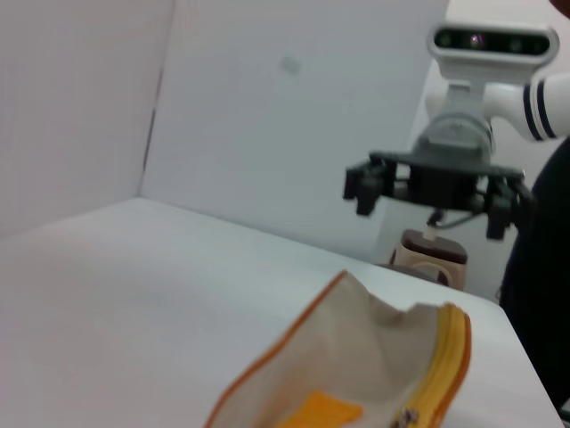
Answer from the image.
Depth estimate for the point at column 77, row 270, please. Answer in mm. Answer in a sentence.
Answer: Along the camera's viewing axis, the point at column 77, row 270 is 575mm out.
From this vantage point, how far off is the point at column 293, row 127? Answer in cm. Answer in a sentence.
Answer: Along the camera's viewing axis, the point at column 293, row 127 is 84.6cm out.
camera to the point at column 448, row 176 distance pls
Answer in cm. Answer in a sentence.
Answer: The camera is separated from the point at column 448, row 176 by 36.4cm.
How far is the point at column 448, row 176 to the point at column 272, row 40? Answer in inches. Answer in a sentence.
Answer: The point at column 272, row 40 lies at a distance from the point at column 448, row 176 of about 21.2in.
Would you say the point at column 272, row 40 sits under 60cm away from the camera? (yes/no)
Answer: No
